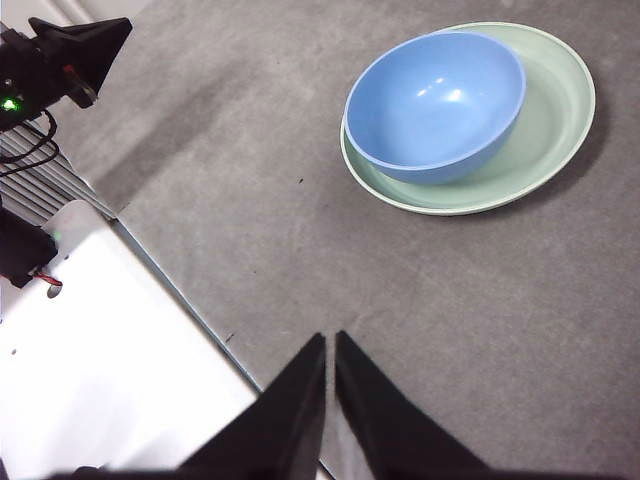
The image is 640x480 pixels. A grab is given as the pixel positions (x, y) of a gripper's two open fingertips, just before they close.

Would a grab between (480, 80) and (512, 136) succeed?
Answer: No

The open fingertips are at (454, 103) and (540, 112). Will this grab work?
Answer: Yes

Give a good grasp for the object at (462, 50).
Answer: [[445, 157], [454, 212]]

